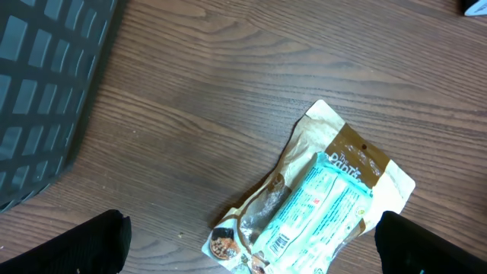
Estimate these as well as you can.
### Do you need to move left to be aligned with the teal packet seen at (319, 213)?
nope

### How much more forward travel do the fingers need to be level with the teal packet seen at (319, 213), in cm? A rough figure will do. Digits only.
12

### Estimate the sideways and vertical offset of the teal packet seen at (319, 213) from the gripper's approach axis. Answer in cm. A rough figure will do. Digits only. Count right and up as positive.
(8, -11)

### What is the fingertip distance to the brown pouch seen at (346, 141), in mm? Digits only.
227

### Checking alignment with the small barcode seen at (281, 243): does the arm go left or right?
right

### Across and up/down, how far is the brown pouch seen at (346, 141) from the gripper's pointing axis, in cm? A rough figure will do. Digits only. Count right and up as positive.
(12, -6)

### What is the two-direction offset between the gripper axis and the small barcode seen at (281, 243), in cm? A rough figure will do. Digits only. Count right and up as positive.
(4, -14)

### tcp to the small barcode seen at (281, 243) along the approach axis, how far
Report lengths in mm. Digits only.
110

